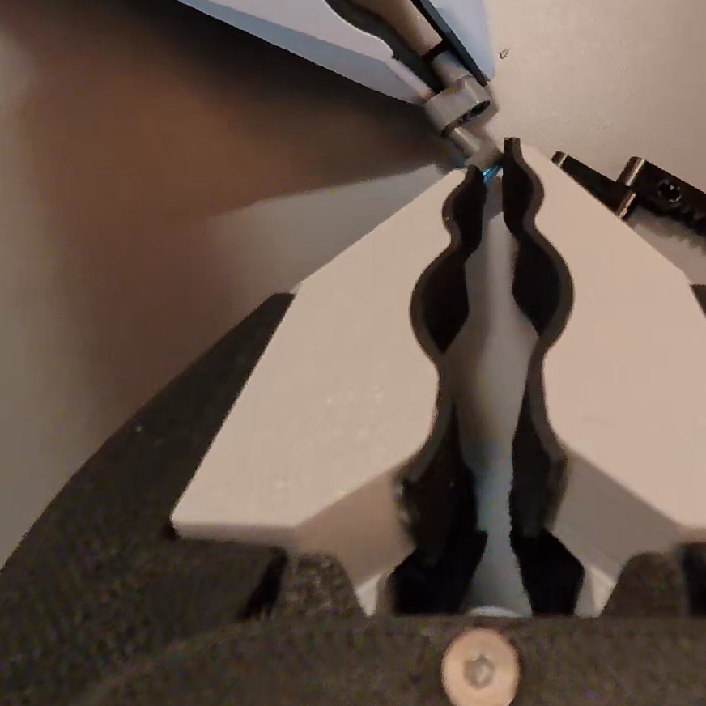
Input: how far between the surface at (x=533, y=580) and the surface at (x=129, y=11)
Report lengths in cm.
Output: 18.0 centimetres
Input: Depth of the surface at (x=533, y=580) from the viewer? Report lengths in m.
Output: 0.144 metres
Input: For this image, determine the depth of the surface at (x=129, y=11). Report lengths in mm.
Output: 184 millimetres
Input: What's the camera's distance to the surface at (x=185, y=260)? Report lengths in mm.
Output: 173 millimetres
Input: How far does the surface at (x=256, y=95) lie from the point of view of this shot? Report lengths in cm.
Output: 17.1 centimetres
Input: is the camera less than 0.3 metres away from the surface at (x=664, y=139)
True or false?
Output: True
